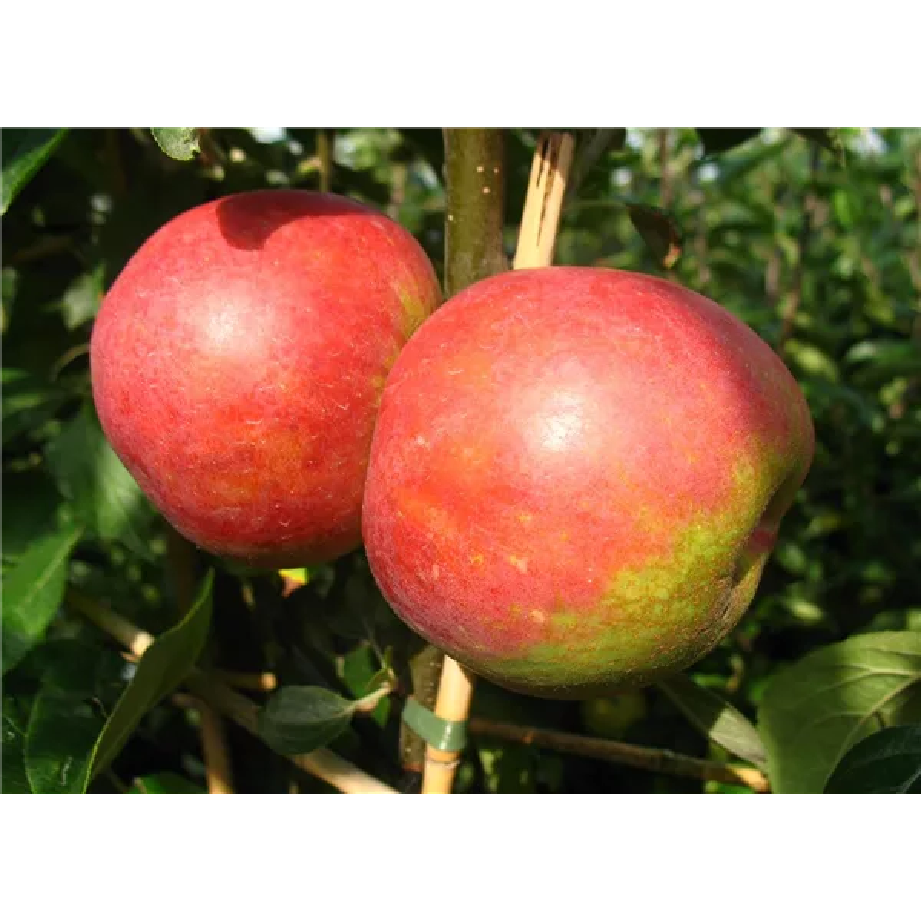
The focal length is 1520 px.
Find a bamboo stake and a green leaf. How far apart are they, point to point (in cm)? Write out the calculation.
Bamboo stake: at (528, 257), depth ≈ 29.0 cm
Green leaf: at (155, 677), depth ≈ 29.7 cm
Difference in the image plane ≈ 10.9 cm
Depth difference = 29.7 − 29.0 = 0.7 cm
Distance = √(difference in the image plane² + depth difference²) = √(10.9² + 0.7²) = 10.9 cm
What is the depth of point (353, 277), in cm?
28.2
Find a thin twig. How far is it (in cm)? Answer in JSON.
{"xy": [231, 703], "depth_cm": 34.8}
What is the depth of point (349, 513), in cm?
28.8
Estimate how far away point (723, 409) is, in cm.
25.8
